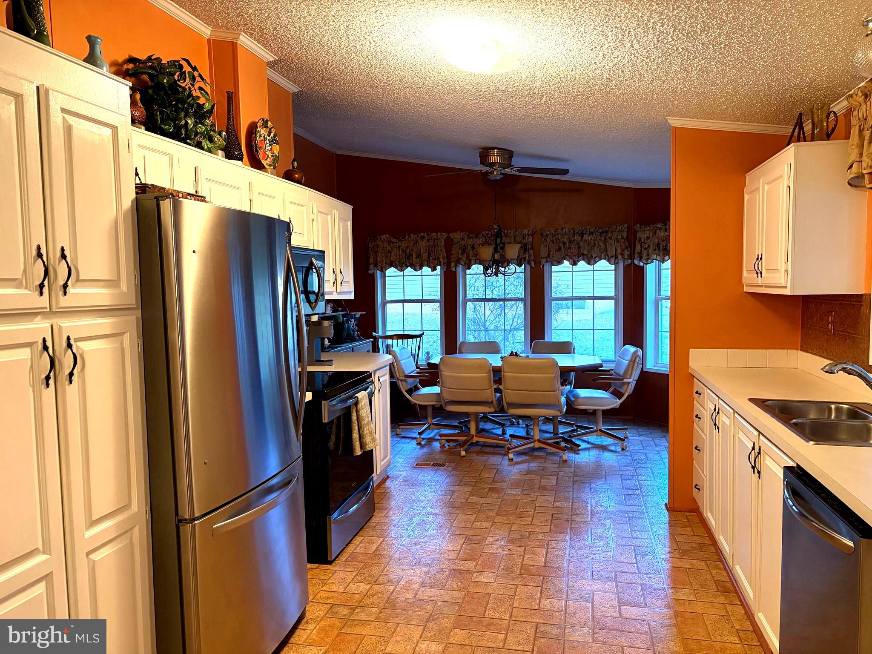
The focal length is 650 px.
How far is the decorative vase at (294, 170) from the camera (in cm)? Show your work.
Edges: (296, 159), (283, 178)
Physical size ~ 14.8 cm
Size in pixels = sqrt((296 - 283)**2 + (178 - 159)**2) = 23 px
Distance from the camera = focal length * physical size / size in pixels = 650 * 14.8 / 23 = 418.3 cm
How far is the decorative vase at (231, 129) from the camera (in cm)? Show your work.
Edges: (227, 90), (239, 162)
Physical size ~ 38.0 cm
Size in pixels = sqrt((239 - 227)**2 + (162 - 90)**2) = 73 px
Distance from the camera = focal length * physical size / size in pixels = 650 * 38.0 / 73 = 338.4 cm
